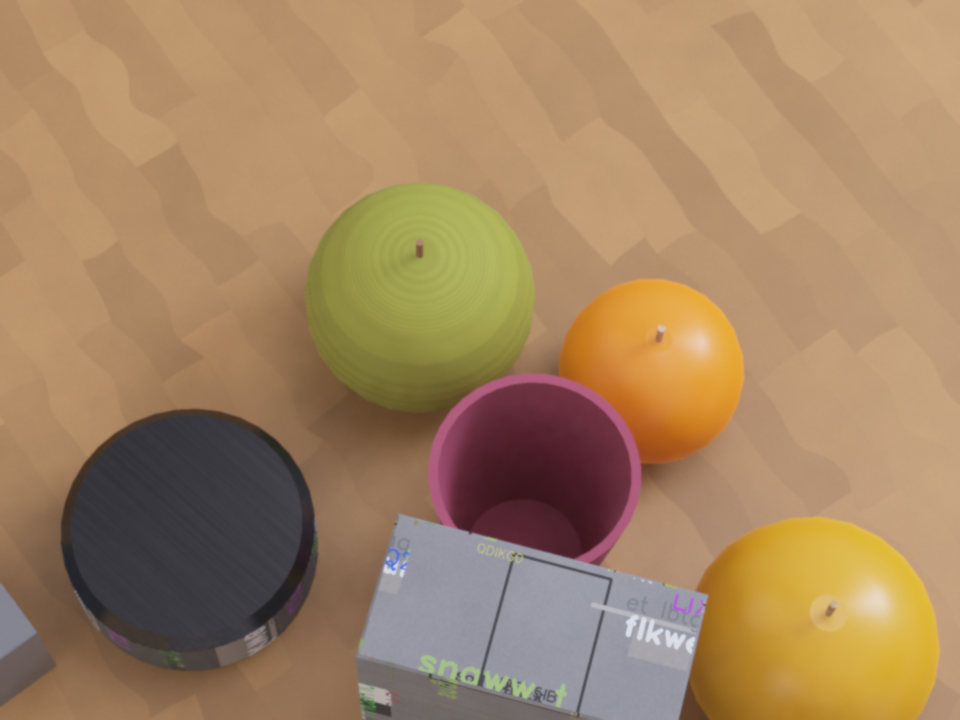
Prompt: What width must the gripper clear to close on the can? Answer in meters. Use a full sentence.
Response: A grasp on the can requires a jaw opening of about 0.084 metres.

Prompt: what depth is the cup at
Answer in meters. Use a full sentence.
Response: The camera's distance to the cup comes out to 0.802 metres.

